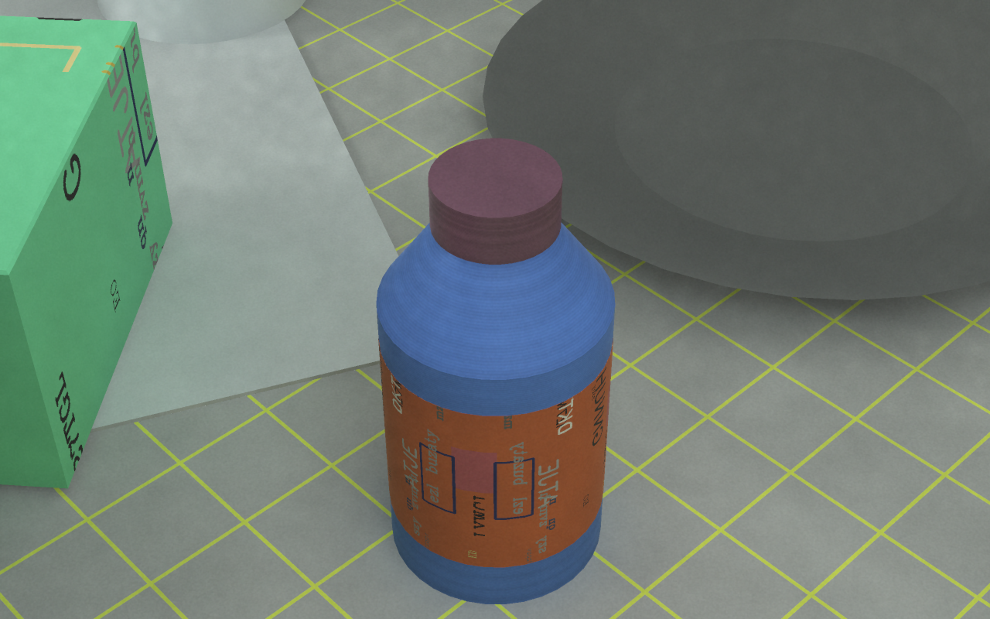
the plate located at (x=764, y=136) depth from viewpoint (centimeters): 55
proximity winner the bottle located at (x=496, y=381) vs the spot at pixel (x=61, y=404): bottle located at (x=496, y=381)
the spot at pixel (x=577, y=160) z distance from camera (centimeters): 52
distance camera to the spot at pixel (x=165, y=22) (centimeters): 59
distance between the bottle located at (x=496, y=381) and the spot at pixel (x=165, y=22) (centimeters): 31
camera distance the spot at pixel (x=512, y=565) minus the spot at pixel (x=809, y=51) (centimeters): -21
